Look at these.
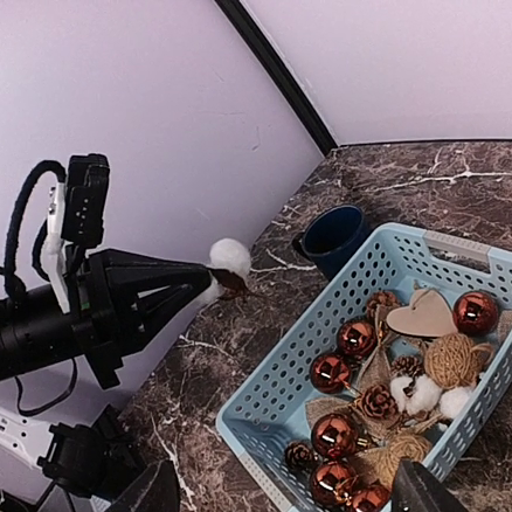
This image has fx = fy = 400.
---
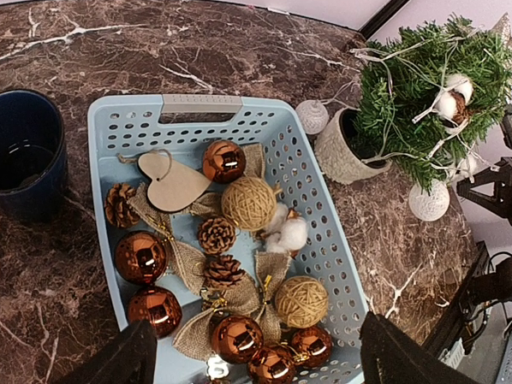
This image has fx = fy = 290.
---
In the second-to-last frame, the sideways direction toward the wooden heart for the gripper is right.
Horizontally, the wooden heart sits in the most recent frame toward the left.
